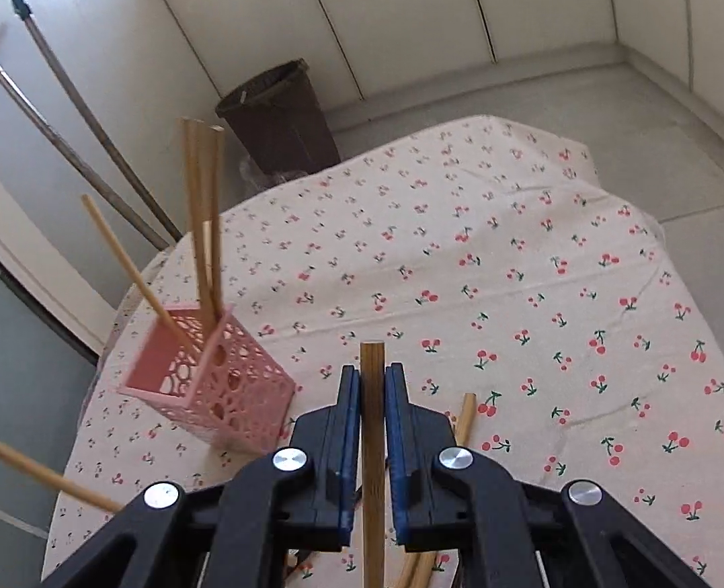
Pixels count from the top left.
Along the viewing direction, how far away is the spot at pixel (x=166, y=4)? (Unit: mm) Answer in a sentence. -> The distance from the camera to the spot at pixel (x=166, y=4) is 872 millimeters.
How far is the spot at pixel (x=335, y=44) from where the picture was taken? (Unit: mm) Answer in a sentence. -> Relative to the camera, the spot at pixel (x=335, y=44) sits at a depth of 995 millimeters.
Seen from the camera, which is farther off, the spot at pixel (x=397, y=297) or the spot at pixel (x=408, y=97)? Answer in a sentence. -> Comparing the spot at pixel (x=408, y=97) and the spot at pixel (x=397, y=297), the more distant object is the spot at pixel (x=408, y=97).
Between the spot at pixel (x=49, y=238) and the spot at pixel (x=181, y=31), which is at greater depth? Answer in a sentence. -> Comparing the spot at pixel (x=49, y=238) with the spot at pixel (x=181, y=31), the object at greater depth is the spot at pixel (x=181, y=31).
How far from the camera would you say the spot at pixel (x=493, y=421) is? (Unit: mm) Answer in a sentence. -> The camera sees the spot at pixel (x=493, y=421) at a depth of 248 millimeters.
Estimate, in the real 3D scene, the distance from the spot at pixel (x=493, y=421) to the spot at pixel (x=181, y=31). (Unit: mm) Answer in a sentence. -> In the real scene, the spot at pixel (x=493, y=421) and the spot at pixel (x=181, y=31) are separated by 1251 millimeters, point to point.
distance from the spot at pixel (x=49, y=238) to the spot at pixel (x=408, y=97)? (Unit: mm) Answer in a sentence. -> In the real scene, the spot at pixel (x=49, y=238) and the spot at pixel (x=408, y=97) are separated by 1002 millimeters, point to point.
